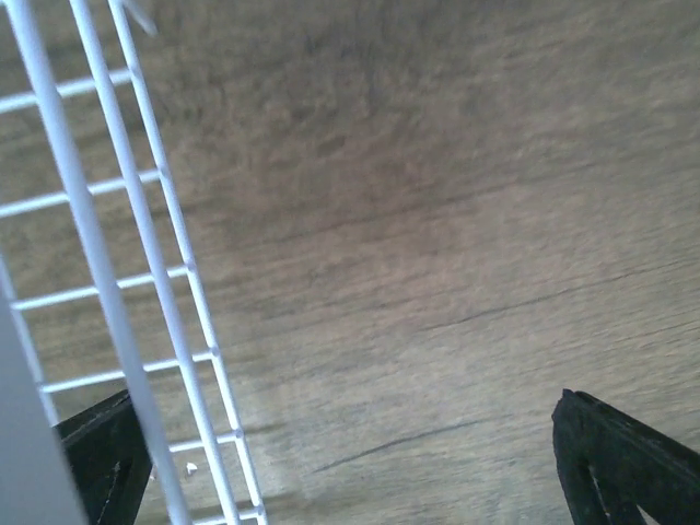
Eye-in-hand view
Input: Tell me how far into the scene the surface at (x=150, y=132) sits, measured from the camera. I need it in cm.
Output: Approx. 15.3 cm
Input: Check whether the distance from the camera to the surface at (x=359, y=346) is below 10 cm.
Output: No
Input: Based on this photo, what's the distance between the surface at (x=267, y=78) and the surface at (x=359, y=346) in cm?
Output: Approx. 10.3 cm
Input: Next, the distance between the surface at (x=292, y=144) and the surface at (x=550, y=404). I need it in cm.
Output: Approx. 13.8 cm
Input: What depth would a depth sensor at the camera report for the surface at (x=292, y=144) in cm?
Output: Approx. 15.3 cm
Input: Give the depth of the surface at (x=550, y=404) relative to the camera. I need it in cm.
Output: Approx. 16.3 cm
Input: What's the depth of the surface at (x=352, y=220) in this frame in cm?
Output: Approx. 15.6 cm
